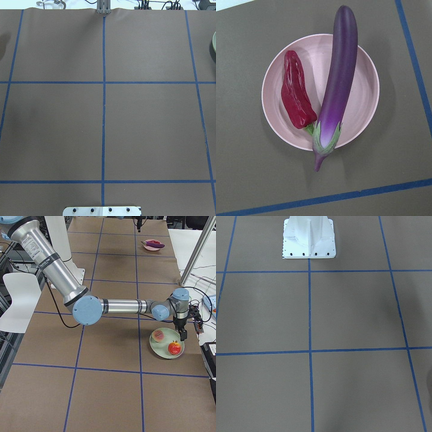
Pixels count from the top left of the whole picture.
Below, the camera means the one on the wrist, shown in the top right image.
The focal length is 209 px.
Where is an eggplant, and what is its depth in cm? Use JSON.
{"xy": [338, 77], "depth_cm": 31.1}
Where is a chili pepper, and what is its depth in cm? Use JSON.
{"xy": [295, 96], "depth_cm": 33.5}
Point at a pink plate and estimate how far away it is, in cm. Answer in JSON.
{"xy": [366, 96], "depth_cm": 35.4}
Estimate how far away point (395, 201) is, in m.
0.327
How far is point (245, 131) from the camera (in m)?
0.383
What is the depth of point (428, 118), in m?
0.341
